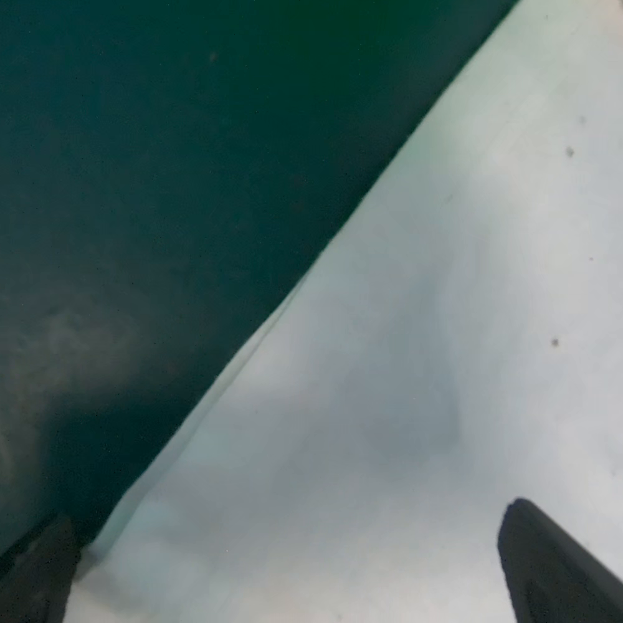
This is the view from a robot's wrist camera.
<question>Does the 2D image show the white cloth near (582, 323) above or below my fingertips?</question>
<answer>above</answer>
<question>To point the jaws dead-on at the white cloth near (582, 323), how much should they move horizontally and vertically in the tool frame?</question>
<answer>right: 87 mm / up: 22 mm</answer>
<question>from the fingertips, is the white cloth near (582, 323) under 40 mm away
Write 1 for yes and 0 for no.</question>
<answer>0</answer>
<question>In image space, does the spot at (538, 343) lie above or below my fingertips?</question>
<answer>above</answer>
